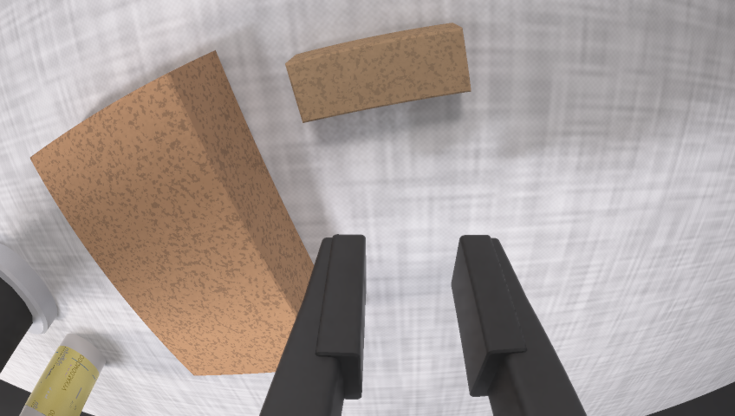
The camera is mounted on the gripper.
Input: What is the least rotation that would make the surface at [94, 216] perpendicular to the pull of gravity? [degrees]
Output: 0 degrees
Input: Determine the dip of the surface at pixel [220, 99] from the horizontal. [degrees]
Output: 90 degrees
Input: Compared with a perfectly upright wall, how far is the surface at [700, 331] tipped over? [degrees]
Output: 90 degrees
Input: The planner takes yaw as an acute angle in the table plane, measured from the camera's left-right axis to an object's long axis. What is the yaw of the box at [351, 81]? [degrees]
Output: 12 degrees
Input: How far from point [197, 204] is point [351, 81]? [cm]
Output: 6.9 cm
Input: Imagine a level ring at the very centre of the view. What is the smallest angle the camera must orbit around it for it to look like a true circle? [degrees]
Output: 33 degrees
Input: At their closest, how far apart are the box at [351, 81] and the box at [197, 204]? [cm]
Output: 2.9 cm
